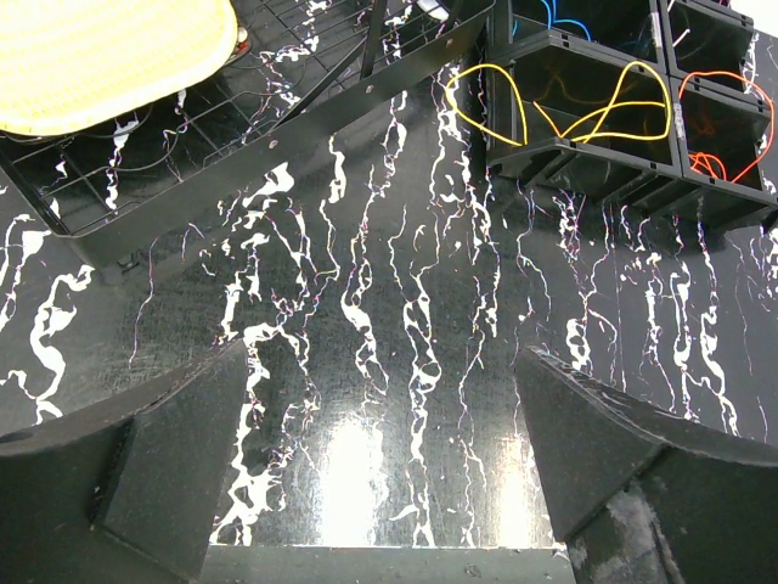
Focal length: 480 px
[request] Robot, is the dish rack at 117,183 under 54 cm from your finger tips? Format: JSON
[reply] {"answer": true}
